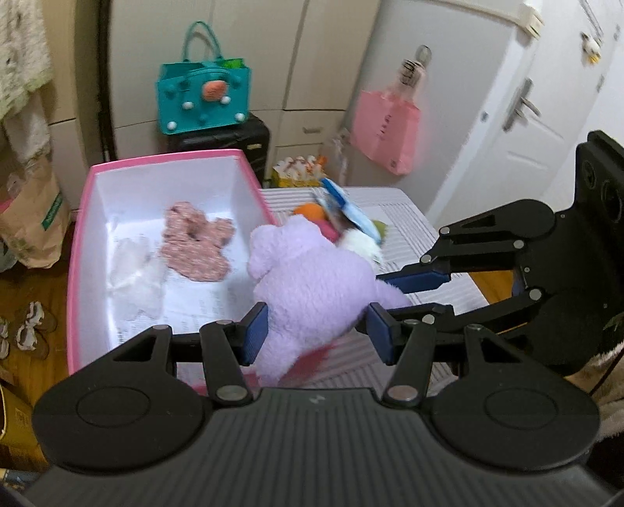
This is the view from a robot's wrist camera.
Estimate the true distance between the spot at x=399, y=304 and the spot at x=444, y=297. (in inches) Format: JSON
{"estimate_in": 11.3}
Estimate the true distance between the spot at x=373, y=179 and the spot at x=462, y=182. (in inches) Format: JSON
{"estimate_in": 16.3}
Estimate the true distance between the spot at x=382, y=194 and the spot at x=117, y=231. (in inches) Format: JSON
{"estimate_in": 19.2}
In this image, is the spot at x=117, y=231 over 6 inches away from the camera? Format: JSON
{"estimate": true}
